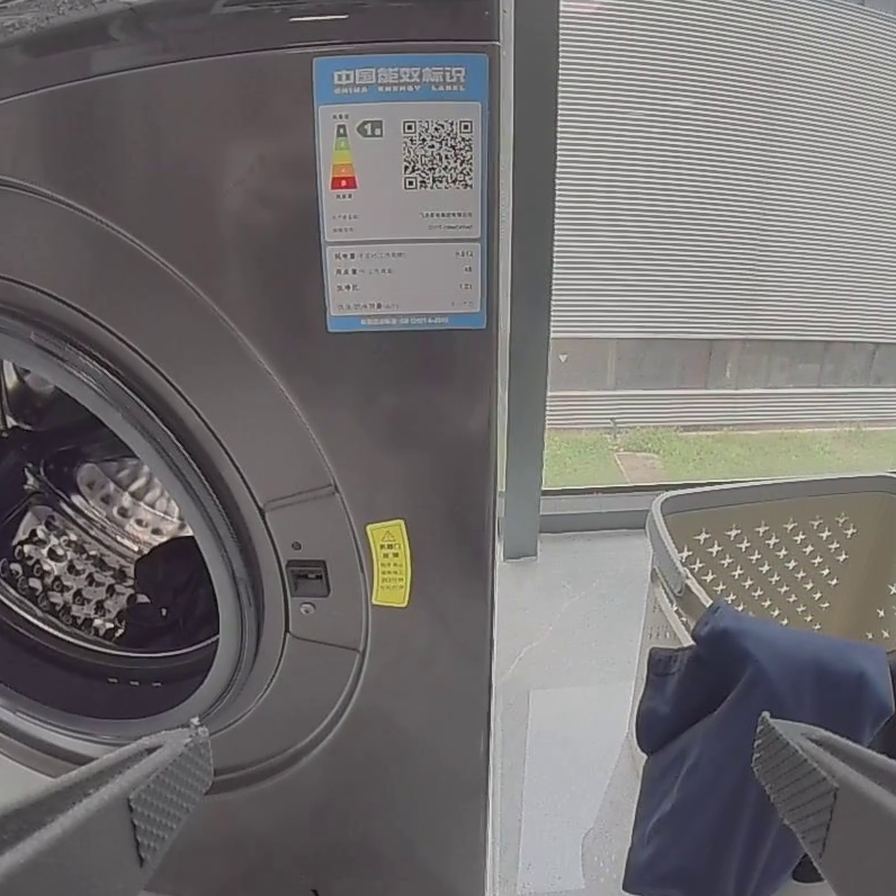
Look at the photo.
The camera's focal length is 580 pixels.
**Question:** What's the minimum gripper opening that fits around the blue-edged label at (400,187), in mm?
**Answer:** Around 66 millimeters across.

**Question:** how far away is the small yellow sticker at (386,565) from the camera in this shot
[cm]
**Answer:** That's 28.8 centimeters.

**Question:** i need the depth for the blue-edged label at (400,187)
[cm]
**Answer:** Its depth is about 21.3 centimeters.

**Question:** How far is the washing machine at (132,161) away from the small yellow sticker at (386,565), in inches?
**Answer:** That's roughly 8.6 inches.

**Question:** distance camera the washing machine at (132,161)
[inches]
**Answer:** 7.9 inches from the camera.

